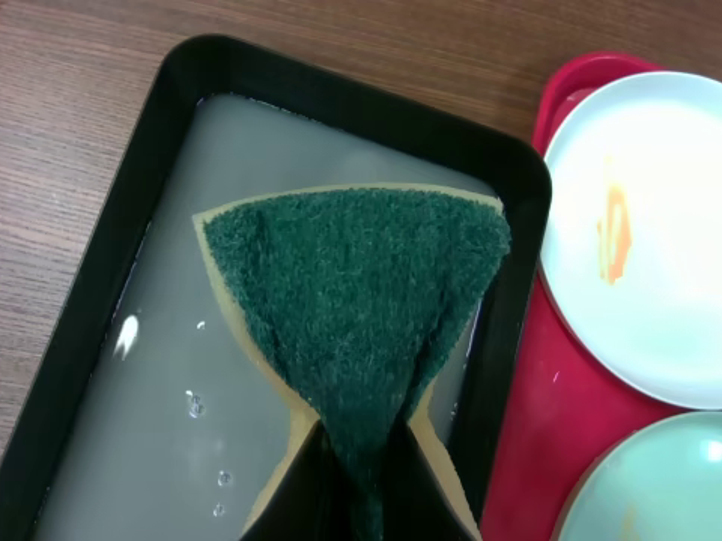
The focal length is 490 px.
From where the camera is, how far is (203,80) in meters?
0.239

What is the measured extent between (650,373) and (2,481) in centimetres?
30.4

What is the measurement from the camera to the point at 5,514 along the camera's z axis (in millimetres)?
188

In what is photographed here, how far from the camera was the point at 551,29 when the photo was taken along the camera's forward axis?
0.296 meters

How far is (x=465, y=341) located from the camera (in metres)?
0.252

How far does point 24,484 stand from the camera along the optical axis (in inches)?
7.66

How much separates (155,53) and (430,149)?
154 millimetres

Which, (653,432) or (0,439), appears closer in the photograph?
(0,439)

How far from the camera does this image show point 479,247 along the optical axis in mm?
89

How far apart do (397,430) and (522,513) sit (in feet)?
0.657

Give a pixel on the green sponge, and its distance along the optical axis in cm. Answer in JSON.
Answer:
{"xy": [355, 286], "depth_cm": 8.4}

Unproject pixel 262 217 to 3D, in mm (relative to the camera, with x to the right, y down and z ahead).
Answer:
(-17, -9, 86)

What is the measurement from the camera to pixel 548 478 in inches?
9.81

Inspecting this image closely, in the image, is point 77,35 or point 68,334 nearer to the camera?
point 68,334

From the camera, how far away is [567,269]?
0.871 ft

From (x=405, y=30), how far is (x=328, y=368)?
25.3 centimetres

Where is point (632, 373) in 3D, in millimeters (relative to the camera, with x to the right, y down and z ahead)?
(146, 56, 261)

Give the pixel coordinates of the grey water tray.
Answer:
[127, 226]

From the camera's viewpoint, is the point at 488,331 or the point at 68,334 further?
the point at 488,331
